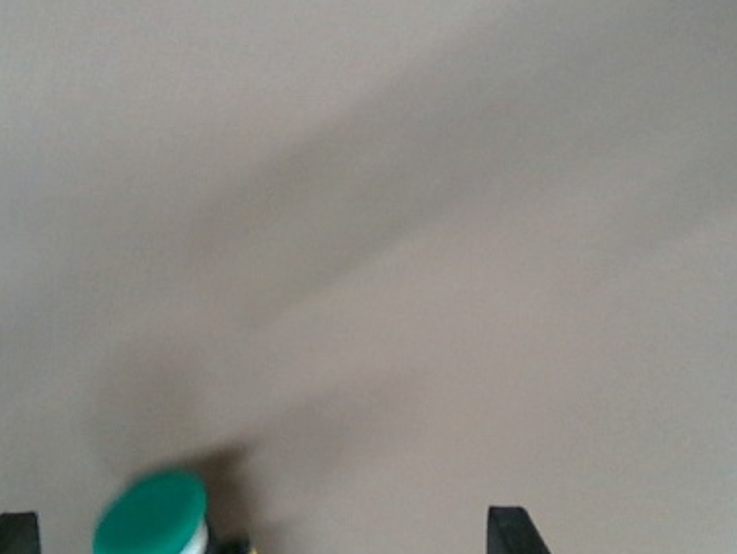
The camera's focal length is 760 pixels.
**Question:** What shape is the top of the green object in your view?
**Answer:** The top of the green object is round.

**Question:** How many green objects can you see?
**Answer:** You can see one green object.

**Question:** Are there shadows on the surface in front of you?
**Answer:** Yes, there are soft shadows across the surface.

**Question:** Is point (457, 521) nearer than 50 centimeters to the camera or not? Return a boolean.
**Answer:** true

